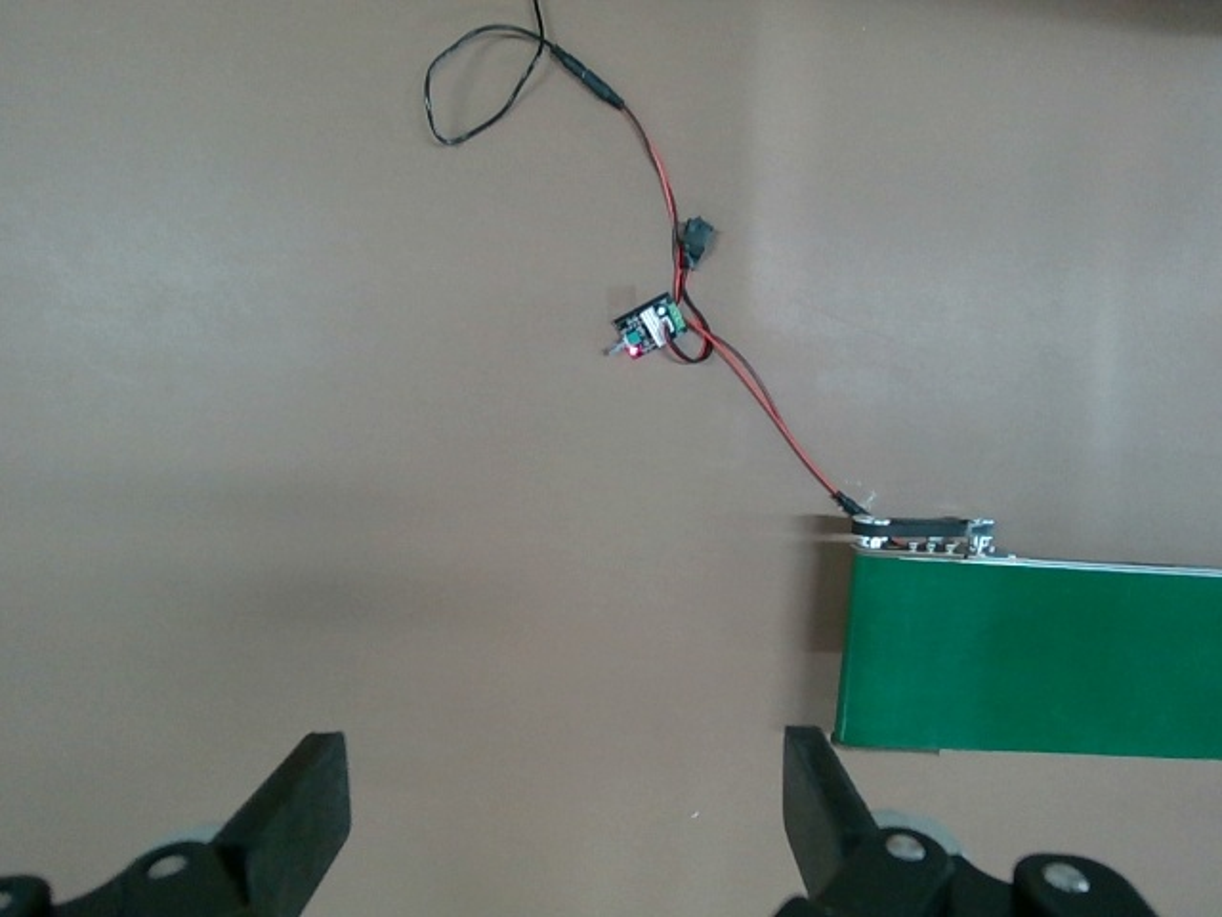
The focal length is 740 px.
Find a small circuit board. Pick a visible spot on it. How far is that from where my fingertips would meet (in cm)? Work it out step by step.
Where the fingertips would meet: at (570, 746), depth ≈ 16.4 cm
Small circuit board: at (655, 323), depth ≈ 58.2 cm
Ahead = object depth − fingertip depth = 58.2 − 16.4 = 41.8 cm
Right of the fingertips ≈ 4.1 cm
Down from the fingertips ≈ -17.5 cm
Straight-line distance = √(ahead² + right² + down²) = √(41.8² + 4.1² + (-17.5)²) = 45.5 cm
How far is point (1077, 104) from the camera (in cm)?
58.5
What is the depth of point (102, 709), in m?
0.61
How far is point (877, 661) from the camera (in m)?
0.56
